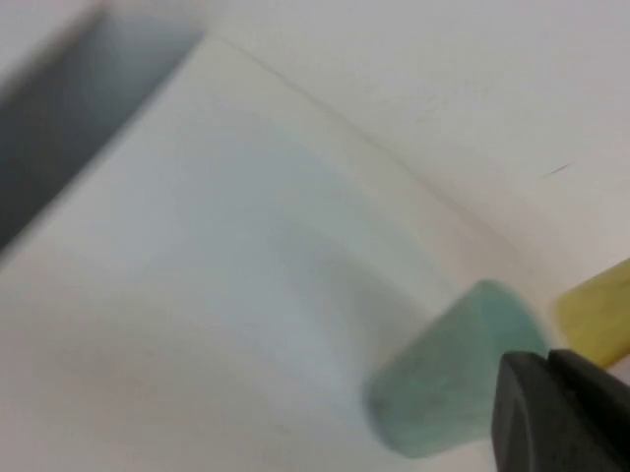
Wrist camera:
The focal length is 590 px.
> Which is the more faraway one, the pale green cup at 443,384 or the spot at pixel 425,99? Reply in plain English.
I think the spot at pixel 425,99.
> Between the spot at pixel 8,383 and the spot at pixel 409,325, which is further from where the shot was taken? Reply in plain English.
The spot at pixel 409,325 is the more distant one.
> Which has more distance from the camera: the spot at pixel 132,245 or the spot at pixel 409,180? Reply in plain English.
The spot at pixel 409,180 is further.
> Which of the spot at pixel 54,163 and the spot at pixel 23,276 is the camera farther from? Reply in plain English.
Looks like the spot at pixel 54,163.
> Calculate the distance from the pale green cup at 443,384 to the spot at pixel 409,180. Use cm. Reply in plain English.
About 29.0 cm.
